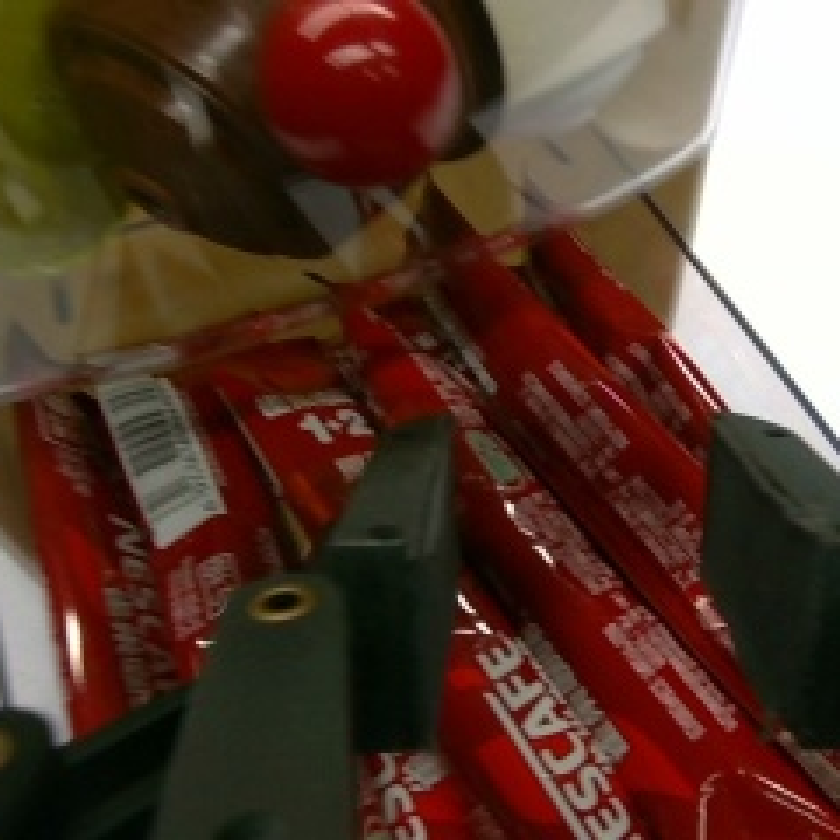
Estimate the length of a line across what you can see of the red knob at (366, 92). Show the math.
True size ≈ 1.7 cm
Endpoints: (257, 92), (460, 92)
Apparent size = 460 − 257 = 203 px
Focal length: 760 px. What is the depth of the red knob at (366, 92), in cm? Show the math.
Depth = focal length × true size ÷ apparent size = 760 × 1.7 ÷ 203 = 6.4 cm
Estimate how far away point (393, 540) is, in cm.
7.2
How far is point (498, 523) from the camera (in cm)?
12.0
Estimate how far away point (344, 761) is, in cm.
5.1
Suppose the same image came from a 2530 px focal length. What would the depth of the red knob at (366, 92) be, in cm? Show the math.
Depth = focal length × true size ÷ apparent size = 2530 × 1.7 ÷ 203 = 21.2 cm
